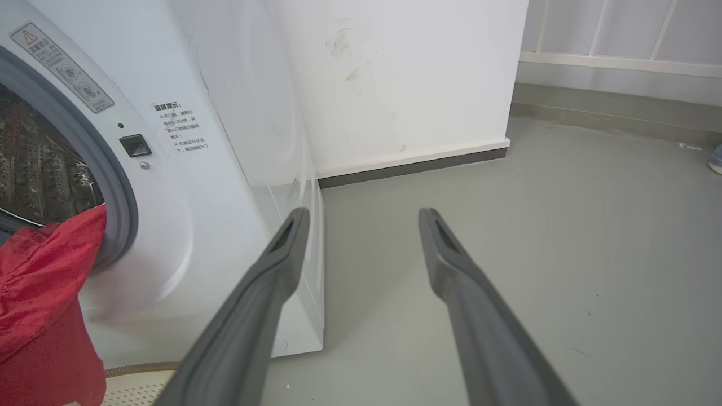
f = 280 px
In this picture, how far from the camera is the spot at pixel 381,185?
(1) 49.0 cm (2) 99.8 cm

2

How far does the spot at pixel 387,202 lie from the point of view of this shot?
(1) 64.8 cm (2) 92.1 cm

2

What is the Euclidean distance between the spot at pixel 387,202 and the spot at pixel 302,322?
(1) 11.5 cm (2) 52.3 cm (3) 24.6 cm (4) 111.4 cm

2

Which is closest to the camera between the spot at pixel 583,45 and the spot at pixel 288,70?
(1) the spot at pixel 583,45 (2) the spot at pixel 288,70

2

Which is further into the scene, the spot at pixel 337,186 or the spot at pixel 75,277?
(1) the spot at pixel 75,277 (2) the spot at pixel 337,186

2

Checking: how far is the spot at pixel 302,322 from my camera right now?
(1) 47.9 cm (2) 75.4 cm (3) 30.4 cm (4) 118.9 cm

1

